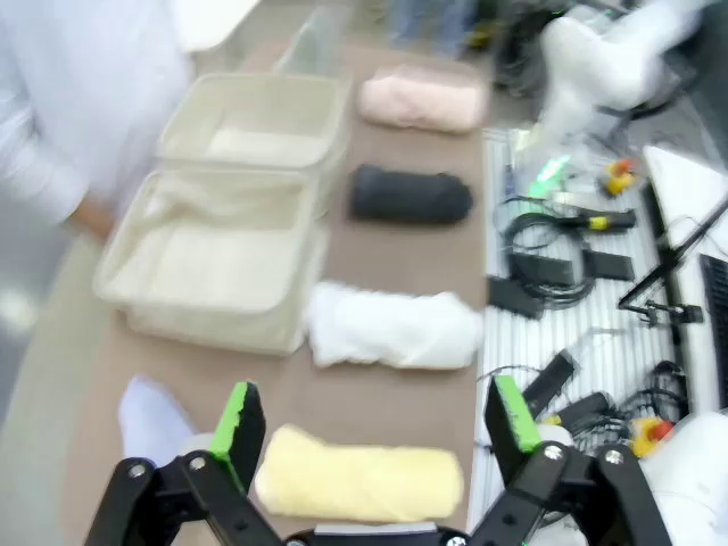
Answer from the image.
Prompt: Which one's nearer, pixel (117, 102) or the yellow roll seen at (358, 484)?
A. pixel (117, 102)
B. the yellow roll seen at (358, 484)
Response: B

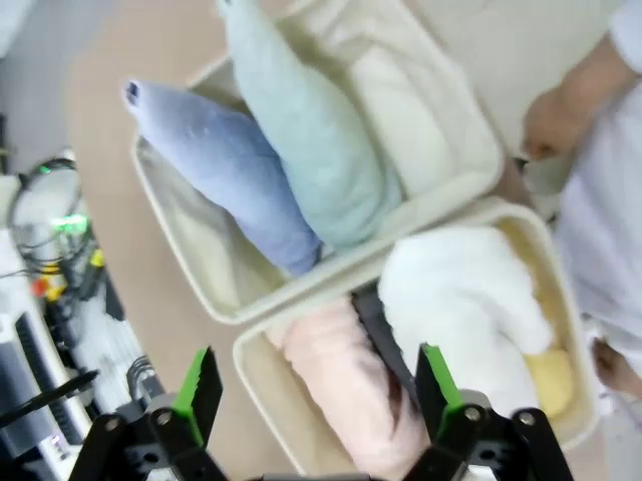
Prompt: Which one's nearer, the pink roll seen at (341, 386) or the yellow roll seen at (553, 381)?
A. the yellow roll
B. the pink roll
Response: A

